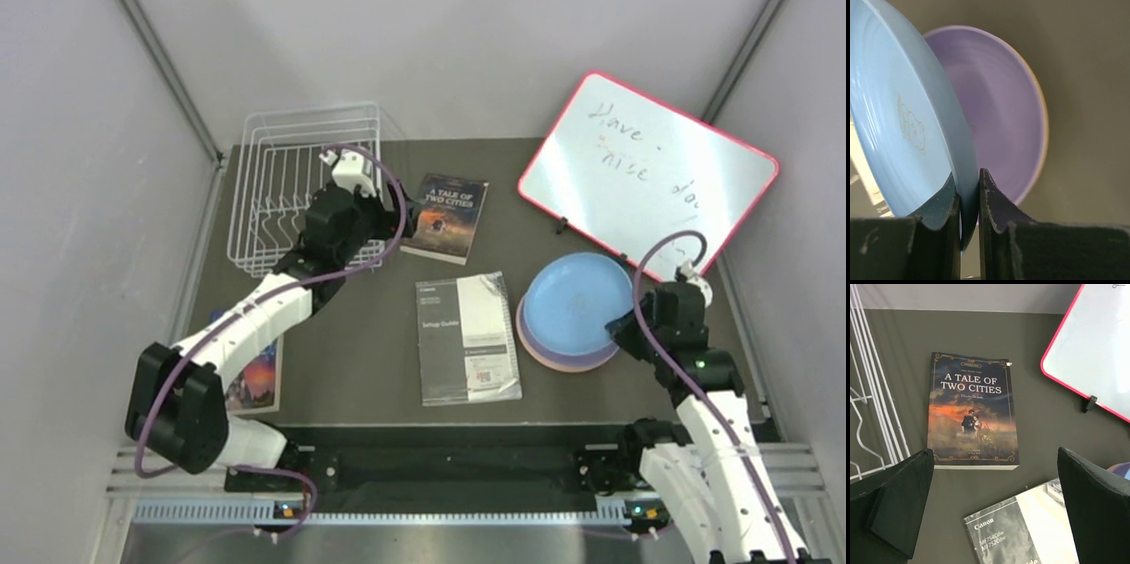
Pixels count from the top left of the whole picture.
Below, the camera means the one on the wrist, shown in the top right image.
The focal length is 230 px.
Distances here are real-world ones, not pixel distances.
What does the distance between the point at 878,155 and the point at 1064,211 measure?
0.645ft

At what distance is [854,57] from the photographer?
0.176 metres

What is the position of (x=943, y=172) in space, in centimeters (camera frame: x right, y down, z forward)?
(-3.4, 2.3, 16.2)

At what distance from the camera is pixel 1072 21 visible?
0.213 meters

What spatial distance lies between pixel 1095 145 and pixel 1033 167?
0.063 m

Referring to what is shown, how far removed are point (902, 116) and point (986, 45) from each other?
107mm

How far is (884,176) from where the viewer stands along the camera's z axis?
21.5 centimetres

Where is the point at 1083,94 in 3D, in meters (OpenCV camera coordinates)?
(0.087, -0.043, 0.218)

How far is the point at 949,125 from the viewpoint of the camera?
0.306 feet

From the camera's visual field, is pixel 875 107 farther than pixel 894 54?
Yes

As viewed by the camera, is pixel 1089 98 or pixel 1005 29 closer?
pixel 1089 98

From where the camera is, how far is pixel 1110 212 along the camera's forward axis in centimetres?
22.4

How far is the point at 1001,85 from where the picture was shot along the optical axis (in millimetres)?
231

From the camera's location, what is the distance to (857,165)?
34.5 cm

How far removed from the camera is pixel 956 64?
247mm

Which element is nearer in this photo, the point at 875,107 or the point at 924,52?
the point at 924,52

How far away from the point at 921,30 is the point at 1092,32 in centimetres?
19.3

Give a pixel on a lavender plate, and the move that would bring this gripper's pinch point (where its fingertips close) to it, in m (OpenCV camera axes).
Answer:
[1007, 116], offset (0.029, -0.045, 0.086)
